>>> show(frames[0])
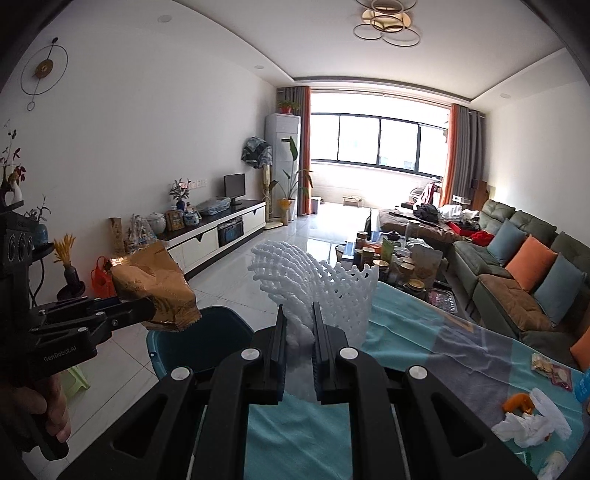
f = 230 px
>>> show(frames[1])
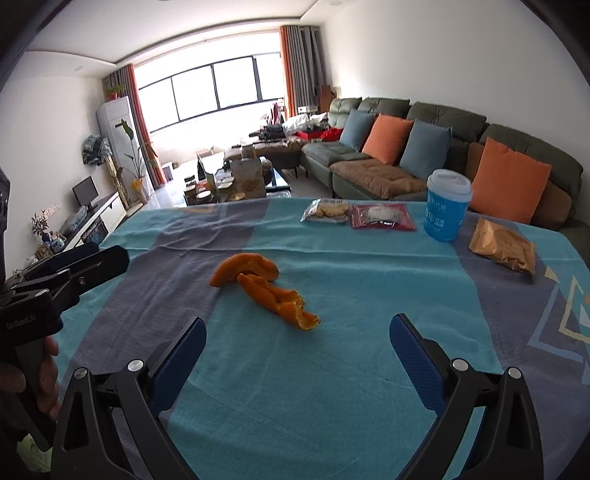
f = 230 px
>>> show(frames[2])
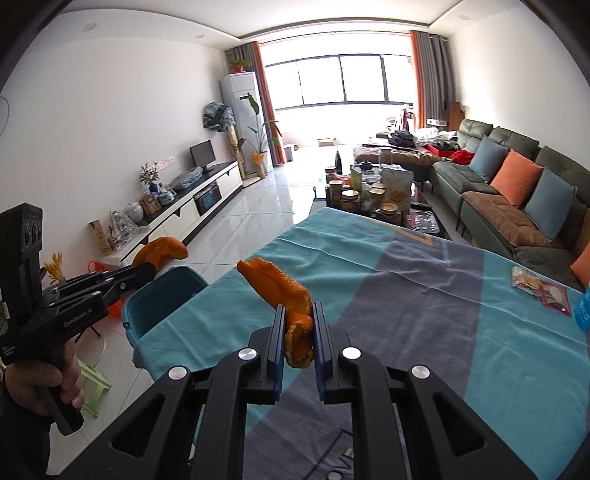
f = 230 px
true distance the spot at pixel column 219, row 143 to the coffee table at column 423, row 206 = 2.85 m.
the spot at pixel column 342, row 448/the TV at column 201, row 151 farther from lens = The TV at column 201, row 151.
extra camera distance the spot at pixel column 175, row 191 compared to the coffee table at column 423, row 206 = 0.96 m.
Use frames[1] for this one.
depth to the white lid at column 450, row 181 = 0.20 m.
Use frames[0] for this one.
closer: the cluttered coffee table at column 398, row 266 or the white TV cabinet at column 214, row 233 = The cluttered coffee table.
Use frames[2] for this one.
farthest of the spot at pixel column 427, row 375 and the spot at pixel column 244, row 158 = The spot at pixel column 244, row 158.
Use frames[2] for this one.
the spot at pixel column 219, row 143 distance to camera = 2.82 m.
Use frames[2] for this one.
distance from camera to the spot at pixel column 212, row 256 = 1.71 m.
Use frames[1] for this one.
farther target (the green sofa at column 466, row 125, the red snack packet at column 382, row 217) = The green sofa.
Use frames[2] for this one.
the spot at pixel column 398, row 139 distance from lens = 2.30 m.
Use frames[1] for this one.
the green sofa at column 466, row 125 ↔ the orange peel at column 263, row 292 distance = 1.54 m.
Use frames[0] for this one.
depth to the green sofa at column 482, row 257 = 1.48 m.
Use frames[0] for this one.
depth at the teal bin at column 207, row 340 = 0.45 m.
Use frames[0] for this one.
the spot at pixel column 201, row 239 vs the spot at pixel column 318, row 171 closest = The spot at pixel column 201, row 239.
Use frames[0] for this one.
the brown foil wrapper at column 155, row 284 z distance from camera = 0.17 m.
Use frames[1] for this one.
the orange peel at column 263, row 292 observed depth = 0.19 m.
